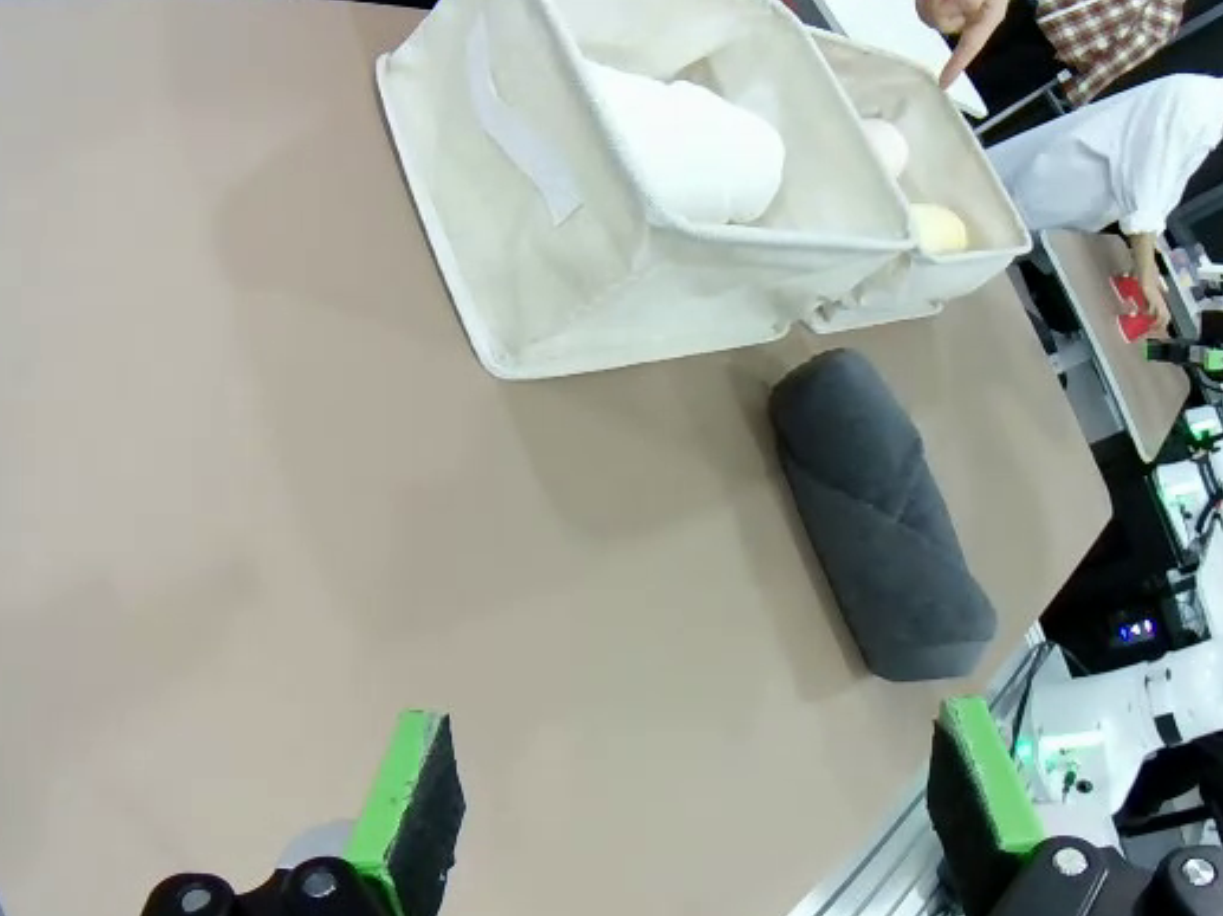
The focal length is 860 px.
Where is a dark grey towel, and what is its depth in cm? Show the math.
Pixel: (878, 512)
Edges: (809, 360), (945, 678)
Span in pixels = √((945 - 809)² + (678 - 360)²) = 346 px
True span ≈ 21.5 cm
Depth = focal length × true span / span in pixels = 860 × 21.5 / 346 = 53.4 cm
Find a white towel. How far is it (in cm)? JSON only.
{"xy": [696, 140], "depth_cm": 49.8}
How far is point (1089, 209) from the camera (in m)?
1.927
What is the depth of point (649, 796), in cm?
40.0
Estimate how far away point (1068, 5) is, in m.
2.680
